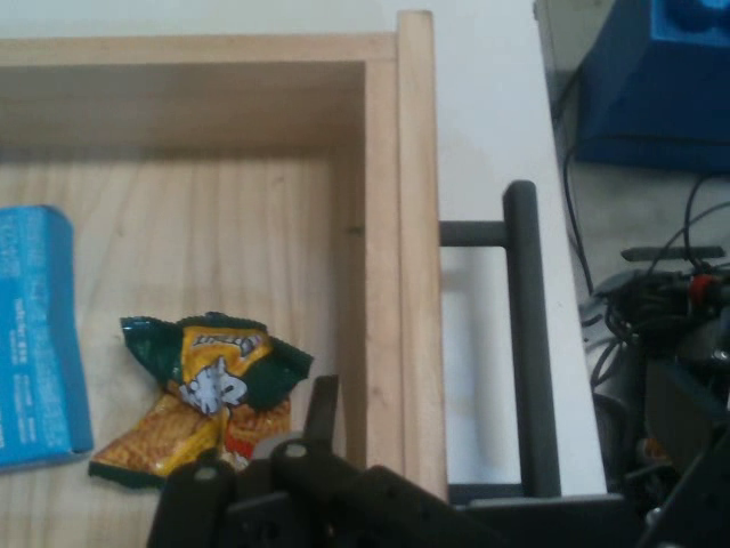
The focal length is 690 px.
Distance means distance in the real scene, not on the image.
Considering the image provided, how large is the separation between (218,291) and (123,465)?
10.0 centimetres

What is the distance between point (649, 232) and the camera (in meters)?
0.94

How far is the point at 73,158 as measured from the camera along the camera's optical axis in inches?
15.41

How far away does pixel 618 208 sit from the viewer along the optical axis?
956mm

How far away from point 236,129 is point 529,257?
0.551ft

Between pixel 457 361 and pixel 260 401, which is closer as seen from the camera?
pixel 260 401

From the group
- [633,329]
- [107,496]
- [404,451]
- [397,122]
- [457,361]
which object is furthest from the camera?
[633,329]

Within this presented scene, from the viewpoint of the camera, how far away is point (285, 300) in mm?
369

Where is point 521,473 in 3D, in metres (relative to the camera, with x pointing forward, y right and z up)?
(0.315, 0.071, -0.091)

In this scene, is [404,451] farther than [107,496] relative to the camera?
No

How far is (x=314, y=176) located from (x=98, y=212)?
0.394ft

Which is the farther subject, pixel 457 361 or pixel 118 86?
pixel 457 361

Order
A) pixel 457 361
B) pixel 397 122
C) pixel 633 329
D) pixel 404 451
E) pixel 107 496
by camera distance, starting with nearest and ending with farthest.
pixel 404 451 → pixel 397 122 → pixel 107 496 → pixel 457 361 → pixel 633 329

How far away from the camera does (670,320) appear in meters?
0.74

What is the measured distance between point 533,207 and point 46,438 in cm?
25.2

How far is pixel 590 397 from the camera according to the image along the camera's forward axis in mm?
365

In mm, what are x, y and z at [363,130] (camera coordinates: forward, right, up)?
(311, -1, 64)

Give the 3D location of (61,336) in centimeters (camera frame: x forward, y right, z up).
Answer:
(34.1, -14.9, -3.1)

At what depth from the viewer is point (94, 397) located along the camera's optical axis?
0.35 metres

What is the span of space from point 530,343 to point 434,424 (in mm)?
78

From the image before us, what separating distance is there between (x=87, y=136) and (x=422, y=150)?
0.19 m

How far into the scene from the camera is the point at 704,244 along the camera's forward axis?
0.94 m

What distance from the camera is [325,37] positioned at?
1.032 feet
